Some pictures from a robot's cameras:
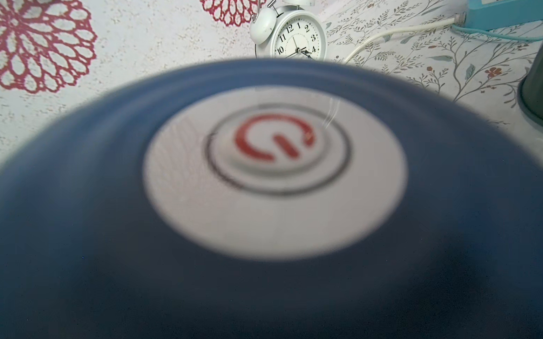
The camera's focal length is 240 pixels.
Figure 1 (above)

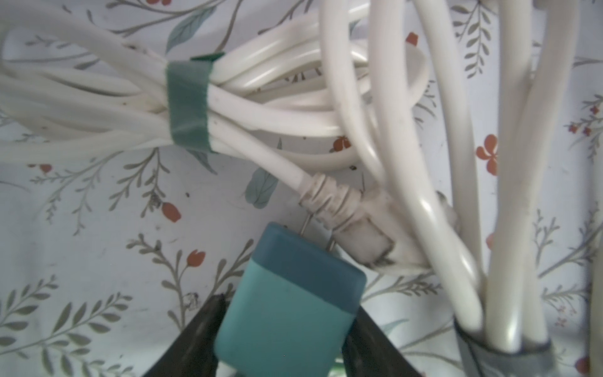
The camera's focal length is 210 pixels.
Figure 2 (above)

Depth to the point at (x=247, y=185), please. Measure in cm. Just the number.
9.2

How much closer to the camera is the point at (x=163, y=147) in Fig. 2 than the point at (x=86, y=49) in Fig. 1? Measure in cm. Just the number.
33.6

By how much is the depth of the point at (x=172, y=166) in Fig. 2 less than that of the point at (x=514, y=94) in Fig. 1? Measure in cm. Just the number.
14.0

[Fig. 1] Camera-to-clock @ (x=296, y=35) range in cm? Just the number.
34.7

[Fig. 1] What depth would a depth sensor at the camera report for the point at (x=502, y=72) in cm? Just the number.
25.3

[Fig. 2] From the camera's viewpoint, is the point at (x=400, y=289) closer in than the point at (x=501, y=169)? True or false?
False.

